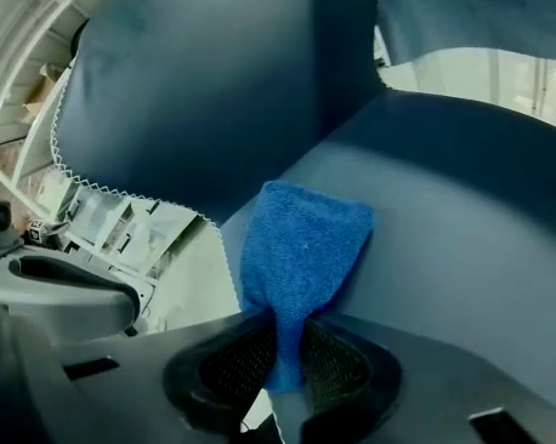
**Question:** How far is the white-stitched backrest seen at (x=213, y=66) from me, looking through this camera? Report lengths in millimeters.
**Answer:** About 170 millimetres.

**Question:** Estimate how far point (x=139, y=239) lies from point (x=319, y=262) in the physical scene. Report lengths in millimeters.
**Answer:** About 1531 millimetres.

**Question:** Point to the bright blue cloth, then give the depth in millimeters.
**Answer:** (x=299, y=252), 112 millimetres

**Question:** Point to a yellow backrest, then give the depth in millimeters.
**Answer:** Not in this picture.

